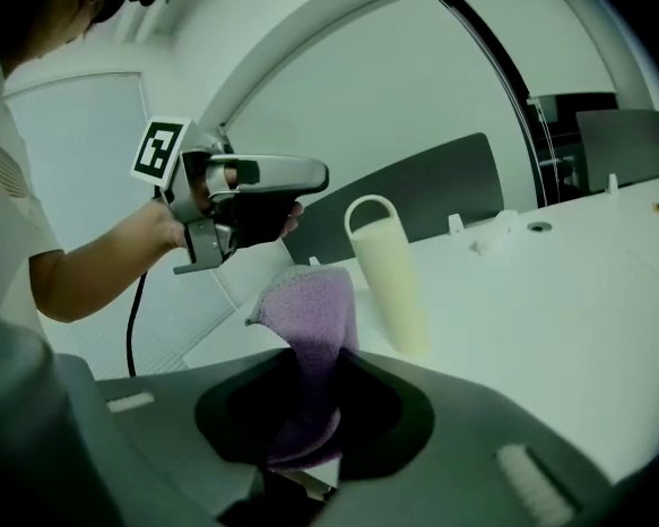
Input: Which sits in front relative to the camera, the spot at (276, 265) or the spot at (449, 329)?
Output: the spot at (449, 329)
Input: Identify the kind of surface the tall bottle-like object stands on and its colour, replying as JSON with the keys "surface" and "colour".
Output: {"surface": "table", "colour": "white"}
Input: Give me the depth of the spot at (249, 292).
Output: 834 mm
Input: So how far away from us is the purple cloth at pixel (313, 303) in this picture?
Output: 95 mm
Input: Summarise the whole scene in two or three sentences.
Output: A gripper in the foreground holds a purple cloth near the edge of a white table, where a pale yellow bottle-like object with a loop on top is standing. On the left, a person in a light top holds a handheld device with a cable. Dark chair backs and pale walls are visible behind the table.
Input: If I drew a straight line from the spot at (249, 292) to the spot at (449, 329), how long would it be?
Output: 861 mm
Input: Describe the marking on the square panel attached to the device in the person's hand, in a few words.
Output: Blocky black-and-white pattern
